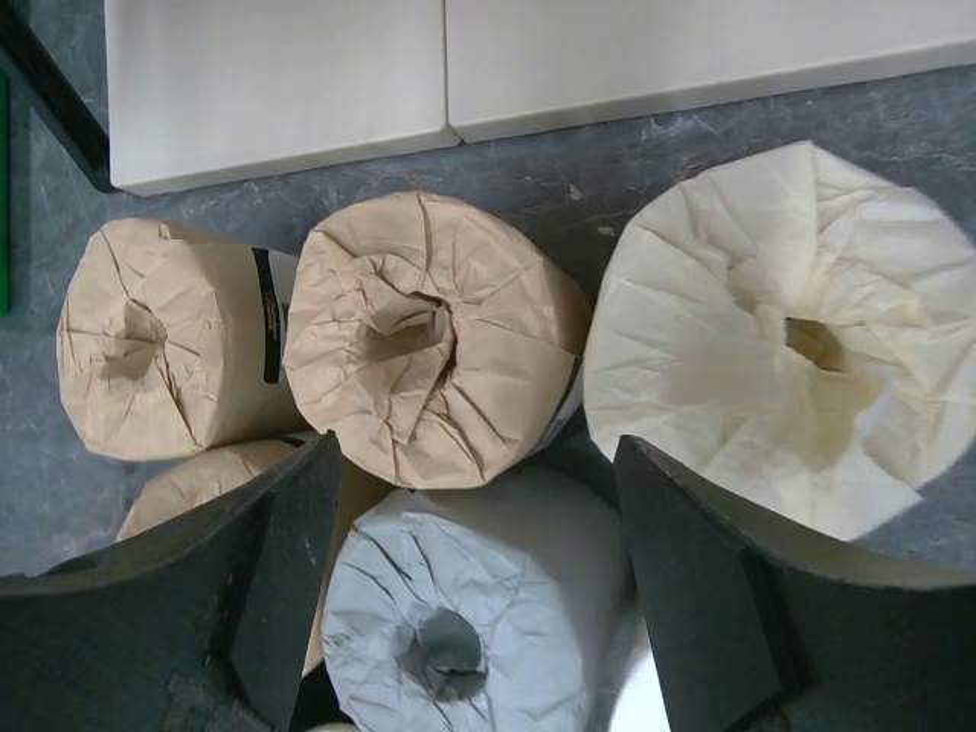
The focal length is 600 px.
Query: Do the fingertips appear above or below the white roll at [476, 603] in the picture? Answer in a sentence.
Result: The fingertips appear above the white roll at [476, 603] in the picture.
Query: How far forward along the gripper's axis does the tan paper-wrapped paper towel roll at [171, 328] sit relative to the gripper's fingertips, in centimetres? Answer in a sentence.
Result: The approach depth from the fingertips to the tan paper-wrapped paper towel roll at [171, 328] is about 9.6 cm.
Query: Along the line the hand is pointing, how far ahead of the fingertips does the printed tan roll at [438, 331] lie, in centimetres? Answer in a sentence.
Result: The remaining forward travel before the fingers are even with the printed tan roll at [438, 331] is 7.5 cm.
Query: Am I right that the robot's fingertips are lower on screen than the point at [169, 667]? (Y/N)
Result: N.
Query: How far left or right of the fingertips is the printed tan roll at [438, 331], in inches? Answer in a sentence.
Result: The lateral offset of the printed tan roll at [438, 331] from the gripper fingertips is 0.6 in to the left.
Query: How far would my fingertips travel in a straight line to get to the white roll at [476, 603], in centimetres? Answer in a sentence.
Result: From the end effector fingertips to the white roll at [476, 603] it is 8.6 cm.
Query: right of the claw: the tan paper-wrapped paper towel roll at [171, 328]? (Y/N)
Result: N
